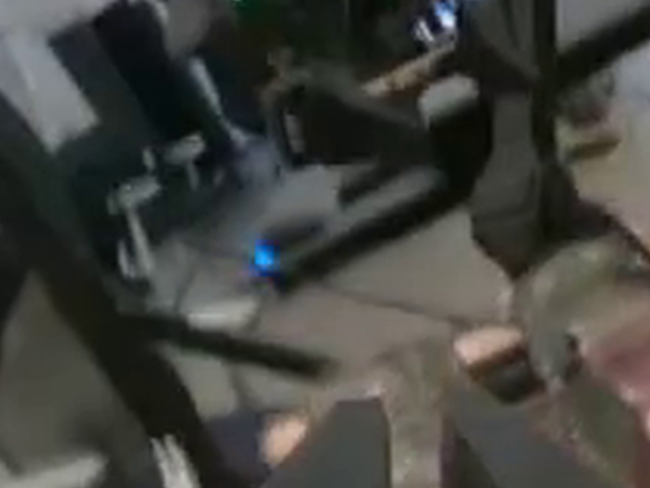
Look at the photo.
Check whether the point at (614, 163) lies at a greater depth than the point at (483, 368).
yes
how far between the point at (483, 368) and the point at (365, 7)
about 39.6 cm
Range to the point at (219, 477)?
about 88.8 cm
i need the depth for the point at (26, 82)
about 495.0 cm
